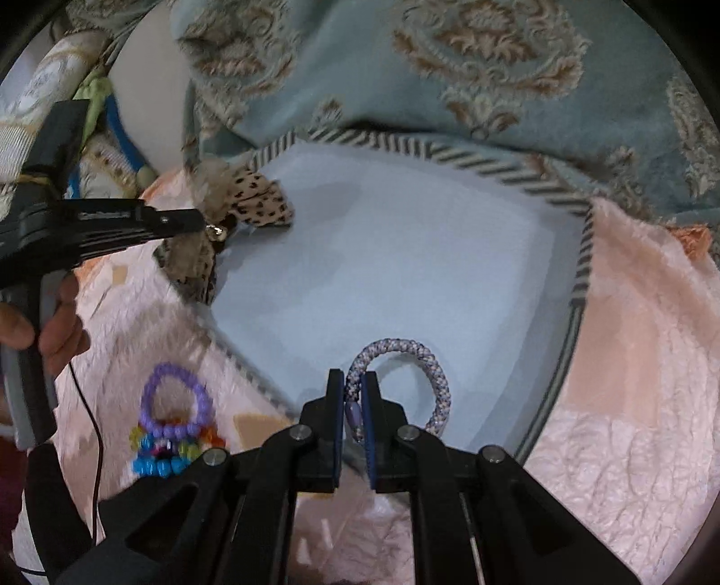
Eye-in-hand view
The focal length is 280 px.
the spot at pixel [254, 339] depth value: 7 in
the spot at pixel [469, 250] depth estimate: 7 in
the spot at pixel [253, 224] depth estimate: 9 in
